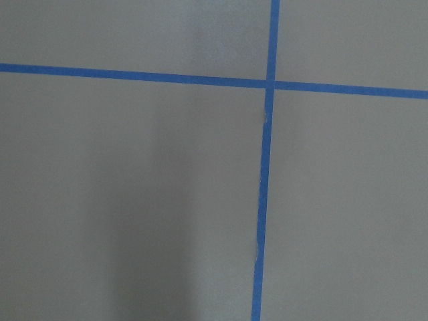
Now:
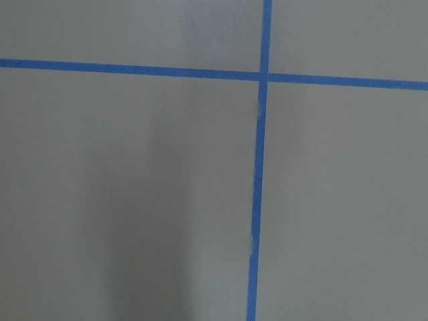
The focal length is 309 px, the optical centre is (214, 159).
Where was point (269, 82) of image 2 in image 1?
[275, 90]
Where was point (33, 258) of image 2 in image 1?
[40, 261]
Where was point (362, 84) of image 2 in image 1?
[368, 92]
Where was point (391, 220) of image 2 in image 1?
[396, 228]
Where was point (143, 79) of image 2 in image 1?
[151, 85]
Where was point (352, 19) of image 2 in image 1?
[358, 27]
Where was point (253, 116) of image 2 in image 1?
[259, 123]
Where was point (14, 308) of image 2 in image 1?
[21, 311]
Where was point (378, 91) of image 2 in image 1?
[383, 99]
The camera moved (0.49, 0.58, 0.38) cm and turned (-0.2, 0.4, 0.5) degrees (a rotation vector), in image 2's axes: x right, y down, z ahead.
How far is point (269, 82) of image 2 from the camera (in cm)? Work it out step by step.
Match in image 1: (275, 90)
Lens distortion: small
Corrected for the turn = (275, 90) rotated by (0.2, -0.4, -0.5) degrees = (272, 88)
Shift in y = 88 − 82 = 6 px, too small to triangulate
Estimated depth ≈ 35.5 cm
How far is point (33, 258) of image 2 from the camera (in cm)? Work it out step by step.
Match in image 1: (40, 261)
Lens distortion: small
Corrected for the turn = (40, 261) rotated by (0.2, -0.4, -0.5) degrees = (38, 262)
Shift in x = 38 − 33 = 5 px, too small to triangulate
Estimated depth ≈ 34.5 cm
